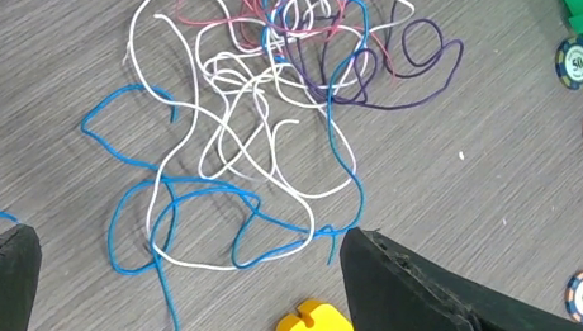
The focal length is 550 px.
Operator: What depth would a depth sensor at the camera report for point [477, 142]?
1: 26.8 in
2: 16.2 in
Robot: 2
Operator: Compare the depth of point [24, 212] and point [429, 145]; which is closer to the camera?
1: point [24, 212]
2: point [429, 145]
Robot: 1
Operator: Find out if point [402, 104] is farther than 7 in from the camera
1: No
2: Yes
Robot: 2
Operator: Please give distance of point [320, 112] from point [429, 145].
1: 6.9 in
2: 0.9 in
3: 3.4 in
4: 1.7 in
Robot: 3
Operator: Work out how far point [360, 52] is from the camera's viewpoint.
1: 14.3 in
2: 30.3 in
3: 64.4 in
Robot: 1
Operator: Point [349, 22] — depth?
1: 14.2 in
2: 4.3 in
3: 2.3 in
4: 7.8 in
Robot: 1
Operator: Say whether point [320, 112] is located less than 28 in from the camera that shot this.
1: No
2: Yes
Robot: 2
